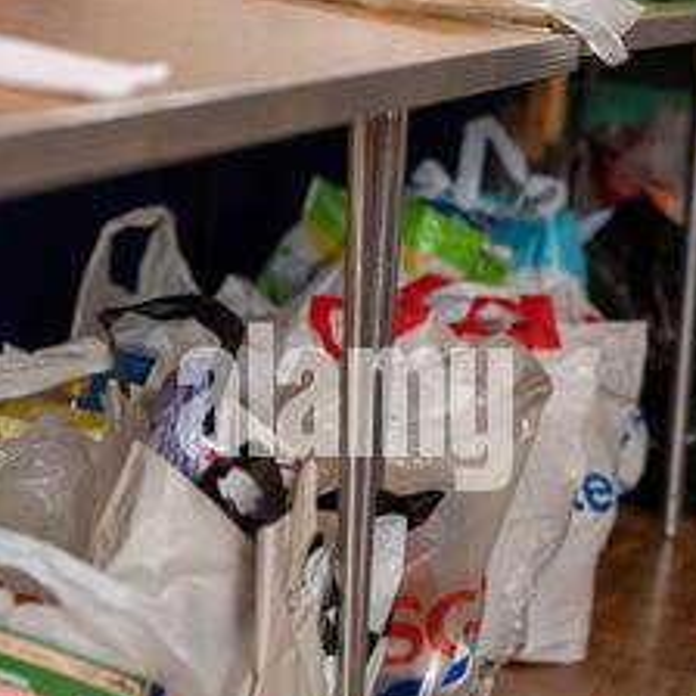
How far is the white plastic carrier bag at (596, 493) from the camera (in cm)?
250.4
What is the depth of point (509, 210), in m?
2.863
